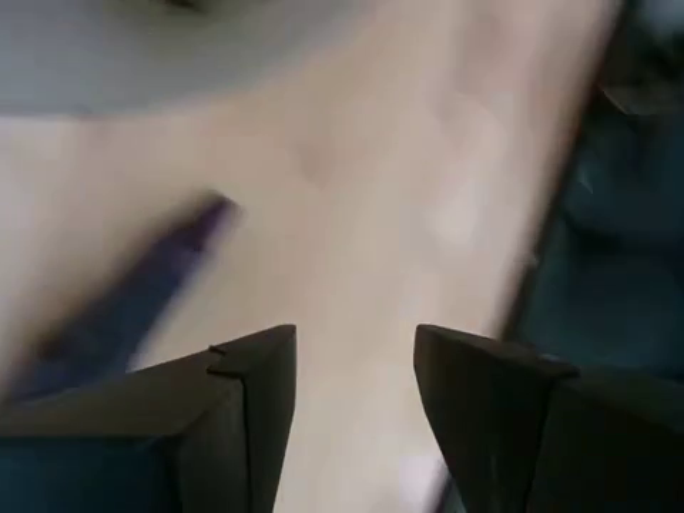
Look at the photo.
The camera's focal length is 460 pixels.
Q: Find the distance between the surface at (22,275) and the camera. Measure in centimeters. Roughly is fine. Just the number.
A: 17
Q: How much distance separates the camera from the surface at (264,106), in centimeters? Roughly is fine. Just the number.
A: 22
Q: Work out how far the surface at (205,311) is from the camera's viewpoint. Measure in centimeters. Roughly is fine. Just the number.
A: 21
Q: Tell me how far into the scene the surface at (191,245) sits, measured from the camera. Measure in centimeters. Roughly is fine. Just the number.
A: 20
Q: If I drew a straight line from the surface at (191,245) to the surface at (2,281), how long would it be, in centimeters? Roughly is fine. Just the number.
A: 7
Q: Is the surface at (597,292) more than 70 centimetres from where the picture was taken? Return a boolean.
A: false
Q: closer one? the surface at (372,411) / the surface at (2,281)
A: surface at (2,281)
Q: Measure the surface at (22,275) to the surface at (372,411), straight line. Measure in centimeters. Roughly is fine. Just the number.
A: 20
